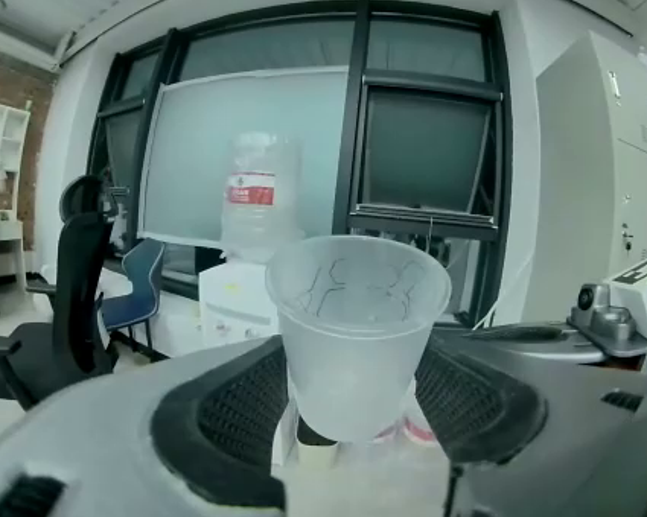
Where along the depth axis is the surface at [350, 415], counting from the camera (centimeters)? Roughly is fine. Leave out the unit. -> 9
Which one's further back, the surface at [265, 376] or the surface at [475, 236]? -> surface at [475, 236]
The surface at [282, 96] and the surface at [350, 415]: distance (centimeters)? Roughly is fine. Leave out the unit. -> 165
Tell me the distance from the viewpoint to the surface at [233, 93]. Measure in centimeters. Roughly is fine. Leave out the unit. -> 135
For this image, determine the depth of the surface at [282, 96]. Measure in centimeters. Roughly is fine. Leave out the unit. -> 127
